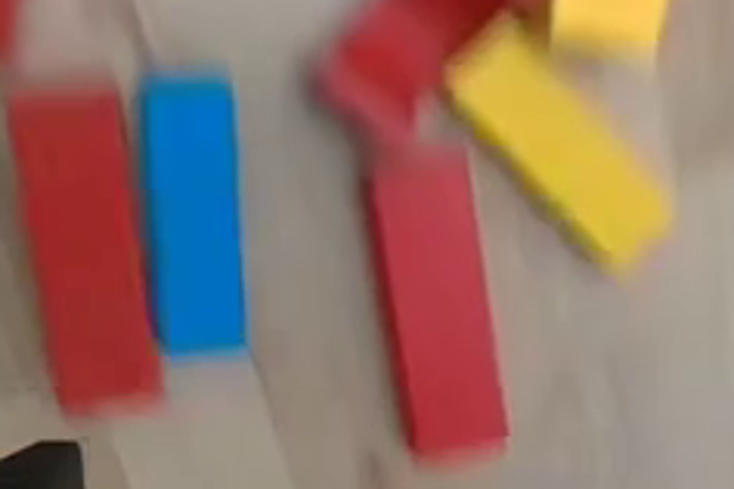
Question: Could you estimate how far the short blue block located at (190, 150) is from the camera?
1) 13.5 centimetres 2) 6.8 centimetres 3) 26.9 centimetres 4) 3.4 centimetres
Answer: 3) 26.9 centimetres

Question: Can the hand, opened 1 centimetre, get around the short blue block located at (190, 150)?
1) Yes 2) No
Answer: 2) No

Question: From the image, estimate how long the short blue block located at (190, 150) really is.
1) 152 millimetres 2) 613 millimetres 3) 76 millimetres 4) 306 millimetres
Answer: 3) 76 millimetres

